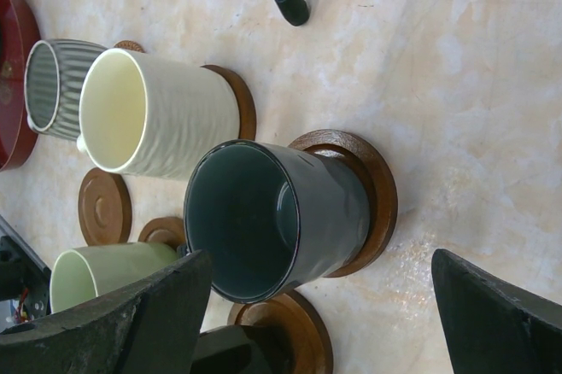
Operator: Quick one: lateral offset from the jaws to the grooved brown coaster at (105, 204)?
Robot: left: 272mm
Operator: Is the fingertip distance to the dark green-grey cup shorter than 300mm? (Y/N)
Robot: Y
Operator: Robot self-check: advance 400mm in gripper direction; still short of the grooved brown coaster at (105, 204)? (Y/N)
Robot: N
